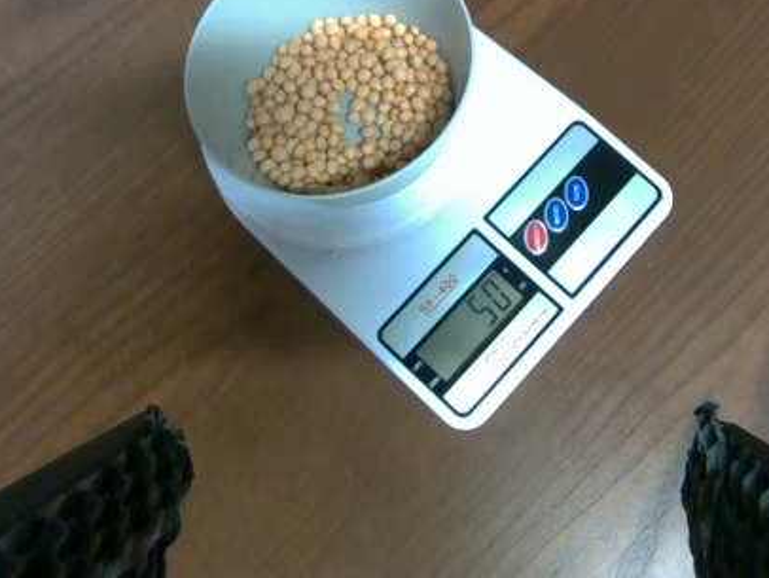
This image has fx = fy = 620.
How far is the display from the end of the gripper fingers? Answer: Approx. 188 mm
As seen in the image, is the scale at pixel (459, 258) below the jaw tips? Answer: No
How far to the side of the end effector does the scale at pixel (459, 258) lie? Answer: Right: 9 mm
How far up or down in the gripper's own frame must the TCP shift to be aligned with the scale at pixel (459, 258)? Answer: Down: 62 mm
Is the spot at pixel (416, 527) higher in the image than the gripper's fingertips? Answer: No
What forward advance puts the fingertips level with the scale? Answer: Approx. 181 mm
